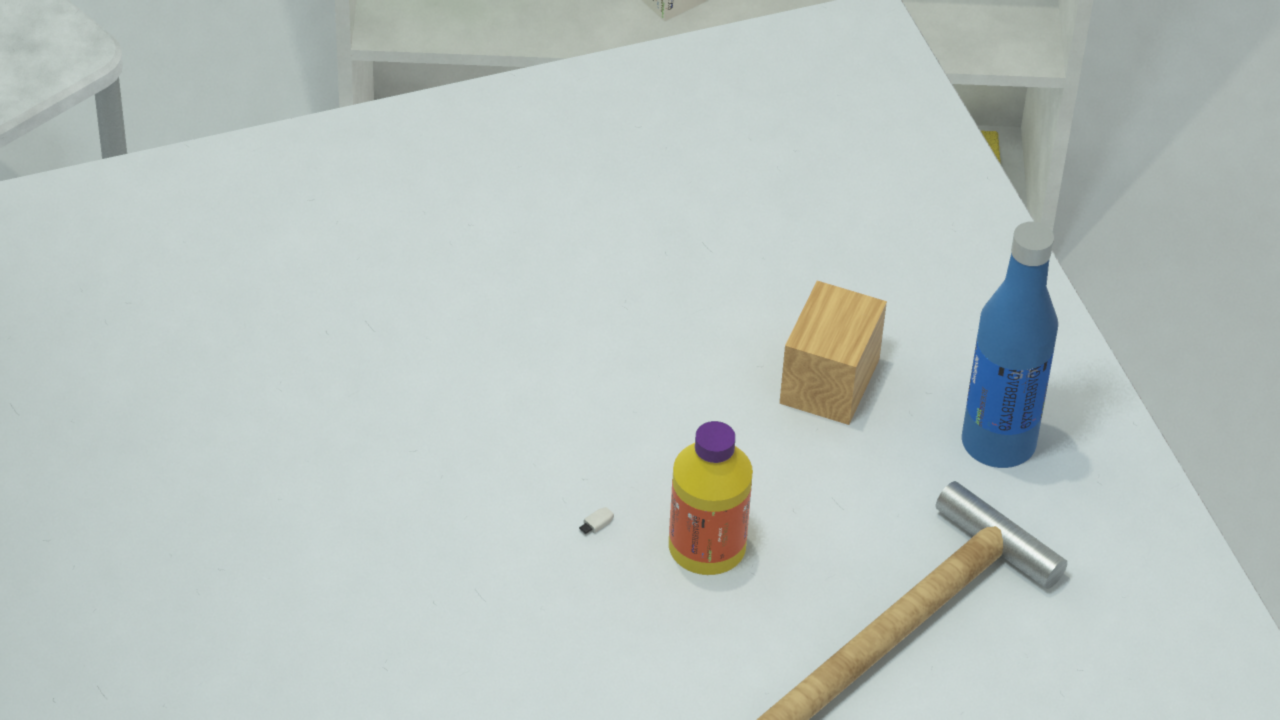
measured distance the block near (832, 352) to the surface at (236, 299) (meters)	0.5
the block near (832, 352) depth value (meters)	2.7
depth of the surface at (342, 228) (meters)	2.8
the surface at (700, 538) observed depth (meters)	2.6
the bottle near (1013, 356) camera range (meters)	2.6
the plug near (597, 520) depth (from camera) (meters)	2.6
